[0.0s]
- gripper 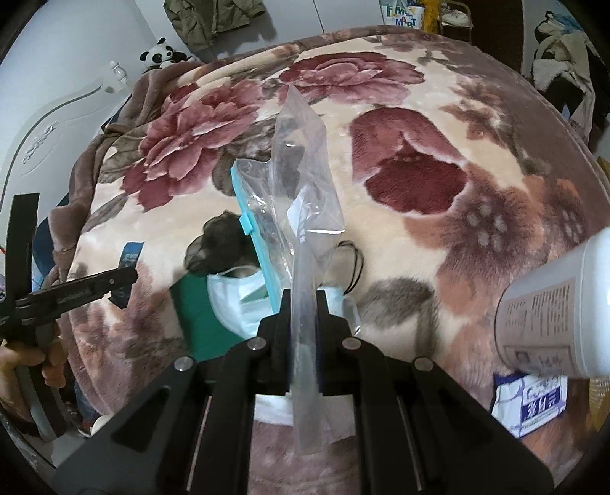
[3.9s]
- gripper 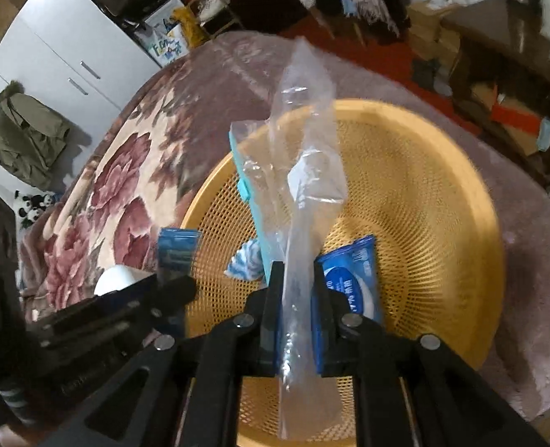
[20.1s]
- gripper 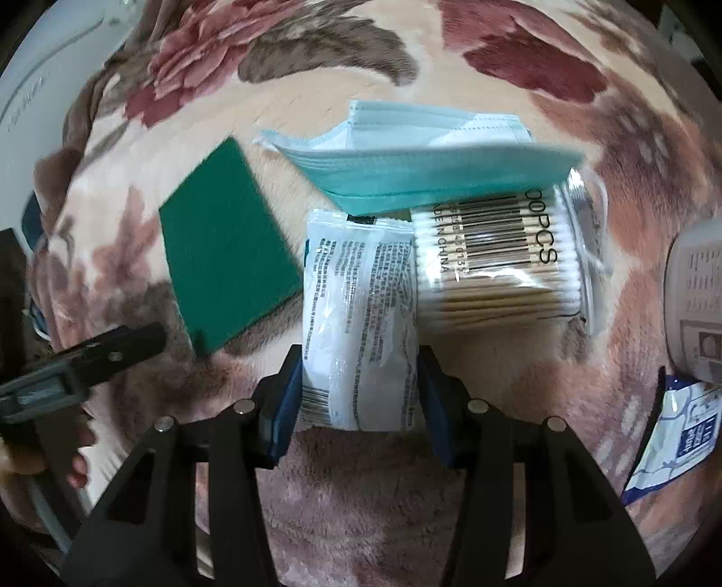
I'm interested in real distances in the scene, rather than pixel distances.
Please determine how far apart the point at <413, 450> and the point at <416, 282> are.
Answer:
Approximately 7.8cm.
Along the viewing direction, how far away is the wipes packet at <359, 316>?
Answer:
I'd estimate 10.4cm.
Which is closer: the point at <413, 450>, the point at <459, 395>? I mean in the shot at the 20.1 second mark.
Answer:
The point at <459, 395> is nearer the lens.
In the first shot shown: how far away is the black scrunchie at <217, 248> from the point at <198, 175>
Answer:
roughly 30.7cm
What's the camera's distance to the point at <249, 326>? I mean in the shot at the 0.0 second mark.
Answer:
20.0cm, roughly.
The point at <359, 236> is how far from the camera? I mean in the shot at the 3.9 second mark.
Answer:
Approximately 24.4cm.
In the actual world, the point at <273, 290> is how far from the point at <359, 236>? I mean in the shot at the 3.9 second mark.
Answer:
It's about 17.0cm.
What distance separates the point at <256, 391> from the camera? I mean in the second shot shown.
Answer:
I'd estimate 19.6cm.
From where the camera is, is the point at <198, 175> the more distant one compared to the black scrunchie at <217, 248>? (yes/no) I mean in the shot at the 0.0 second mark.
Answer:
Yes.
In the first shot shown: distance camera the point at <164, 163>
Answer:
That's 56.2cm.
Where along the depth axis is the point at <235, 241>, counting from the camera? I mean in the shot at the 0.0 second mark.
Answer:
Somewhere near 23.2cm.
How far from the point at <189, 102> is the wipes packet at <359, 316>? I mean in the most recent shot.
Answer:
The distance is about 43.0cm.
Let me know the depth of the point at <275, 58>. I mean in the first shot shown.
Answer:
Depth: 65.9cm.
